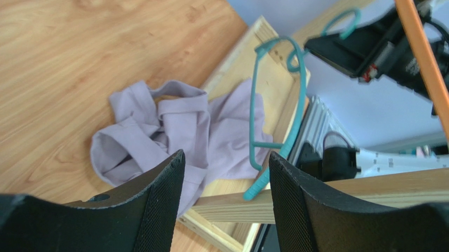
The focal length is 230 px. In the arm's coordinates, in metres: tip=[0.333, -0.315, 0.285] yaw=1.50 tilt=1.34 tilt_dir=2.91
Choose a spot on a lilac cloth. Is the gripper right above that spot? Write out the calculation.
Lilac cloth: at (201, 127)
Spot straight below the gripper: (131, 198)
Offset right in the image ~ 0.085 m
Offset up in the image ~ 0.122 m
Image right, in the arm's axes = (cos(yaw), sin(yaw)) = (cos(1.50), sin(1.50)) = (0.071, 0.997)
Image up, in the arm's axes = (-sin(yaw), cos(yaw)) = (-0.997, 0.071)
Move = offset right * image right + offset up * image up = 0.085 * (0.071, 0.997) + 0.122 * (-0.997, 0.071) = (-0.116, 0.093) m
New position = tip + move = (0.333, -0.315) + (-0.116, 0.093) = (0.217, -0.222) m
Length of the move = sqrt((-0.116)**2 + 0.093**2) = 0.149 m
Lined up (within 0.02 m)? 0.149 >= 0.02, so no
